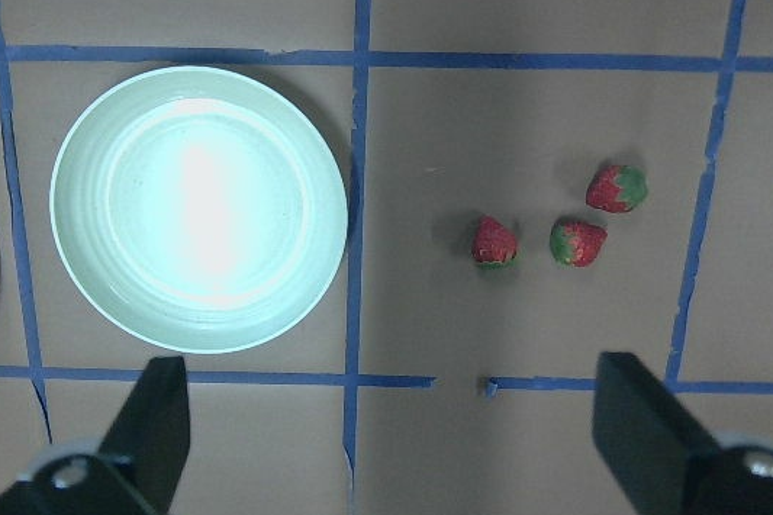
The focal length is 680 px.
(1) From the gripper's fingertips, is the pale mint plate near [199, 212] farther than 800mm away in a straight line? Write 1 for yes and 0 for no.
Solution: 0
(2) The pale mint plate near [199, 212] stays put; if you carried the strawberry near [617, 190] there, would you move it right or left across the image?
Solution: Left.
